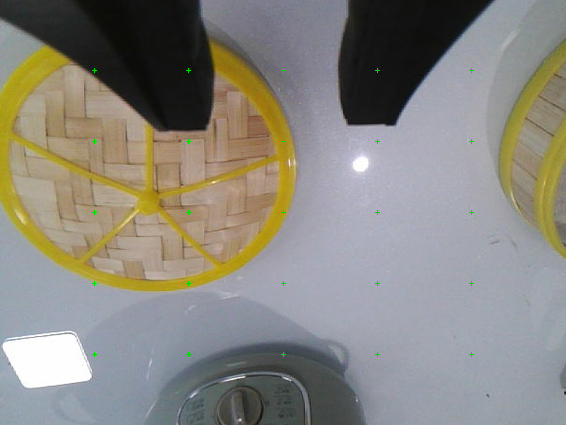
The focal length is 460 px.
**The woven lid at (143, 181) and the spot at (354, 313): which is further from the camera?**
The spot at (354, 313)

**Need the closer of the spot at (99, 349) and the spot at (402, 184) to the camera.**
The spot at (402, 184)

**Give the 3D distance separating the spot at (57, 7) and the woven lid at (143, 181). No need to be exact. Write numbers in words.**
Twenty-seven centimetres

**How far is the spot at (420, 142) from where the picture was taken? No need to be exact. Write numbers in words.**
Thirty-eight centimetres

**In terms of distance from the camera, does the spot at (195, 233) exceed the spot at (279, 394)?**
No

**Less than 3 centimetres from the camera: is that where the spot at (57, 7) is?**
No

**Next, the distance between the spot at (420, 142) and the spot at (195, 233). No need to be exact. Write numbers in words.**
Twenty centimetres

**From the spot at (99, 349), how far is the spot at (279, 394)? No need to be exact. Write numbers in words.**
Nineteen centimetres

